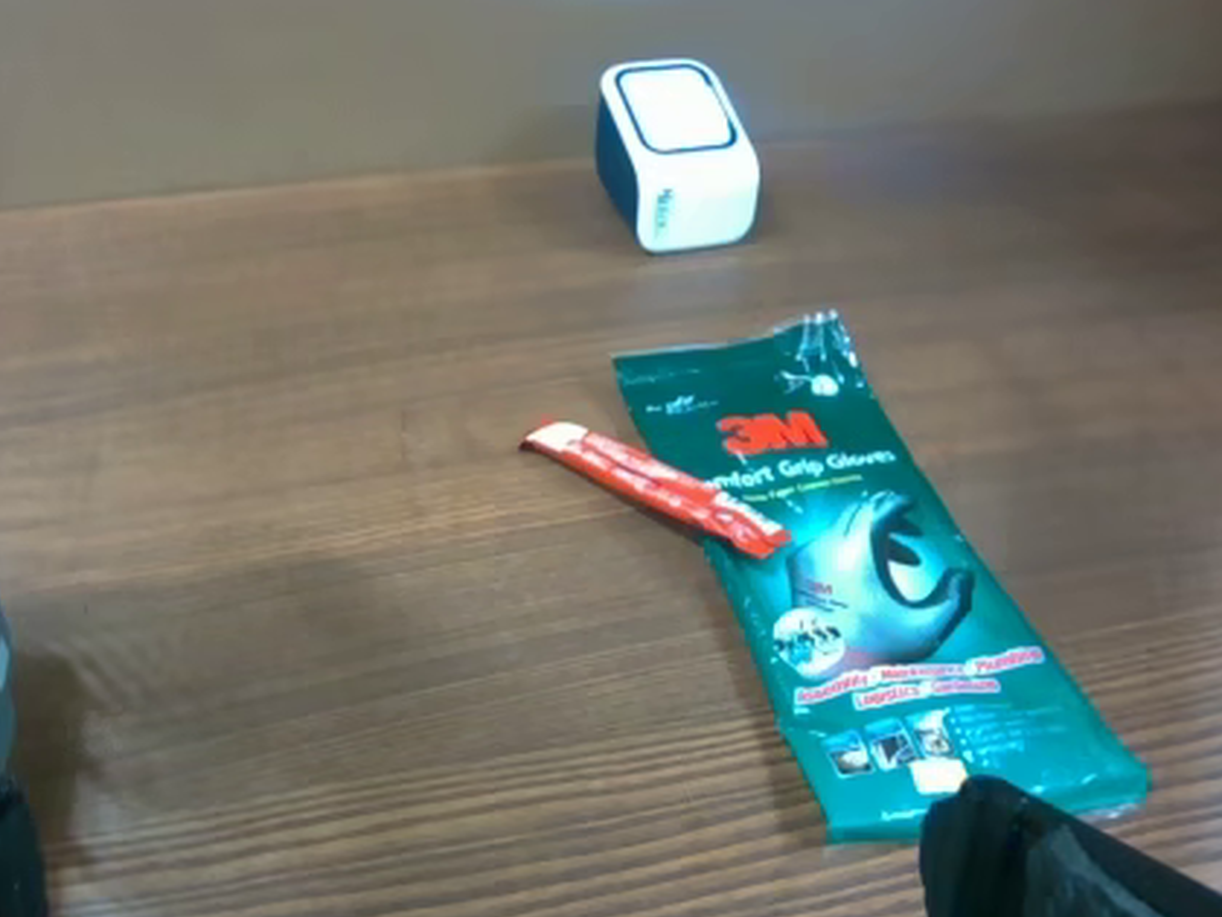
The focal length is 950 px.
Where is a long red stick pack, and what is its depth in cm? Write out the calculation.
Position in the image: (594, 455)
Opposite edges: (540, 430), (784, 546)
Size in the image = sqrt((784 - 540)**2 + (546 - 430)**2) = 270 px
Actual size ~ 14.2 cm
Distance = focal length * actual size / size in the image = 950 * 14.2 / 270 = 50.0 cm
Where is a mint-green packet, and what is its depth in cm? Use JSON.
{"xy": [923, 694], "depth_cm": 38.8}
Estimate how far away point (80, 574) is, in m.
0.446
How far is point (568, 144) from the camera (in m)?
0.752
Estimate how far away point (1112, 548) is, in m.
0.473
